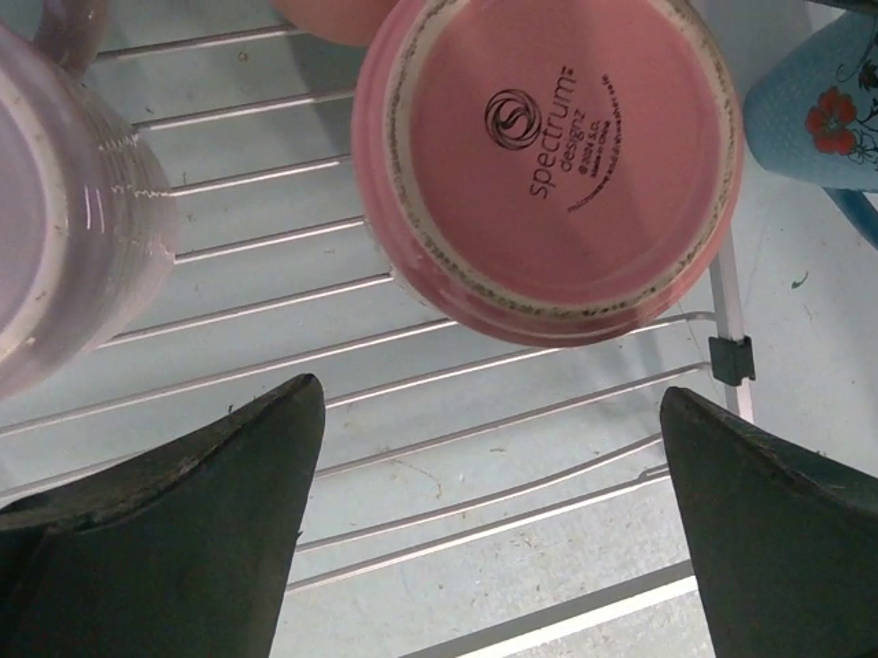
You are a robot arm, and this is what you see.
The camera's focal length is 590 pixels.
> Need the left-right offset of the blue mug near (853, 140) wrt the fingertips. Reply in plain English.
It's 137 mm right.
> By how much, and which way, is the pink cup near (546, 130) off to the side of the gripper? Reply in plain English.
From here, 13 mm right.
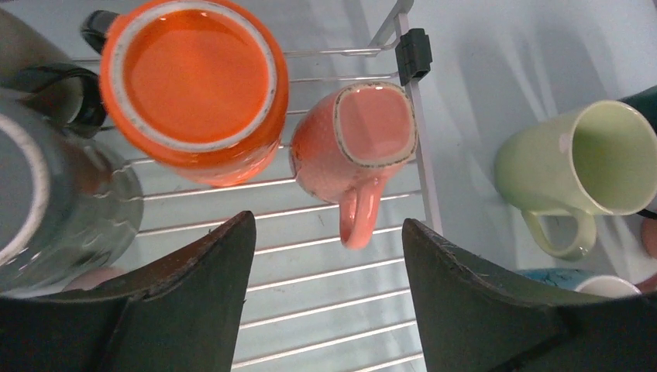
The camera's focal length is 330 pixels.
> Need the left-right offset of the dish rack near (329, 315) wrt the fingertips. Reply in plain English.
It's 1 mm right.
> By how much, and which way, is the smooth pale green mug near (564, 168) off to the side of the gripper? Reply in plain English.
From here, 176 mm right.
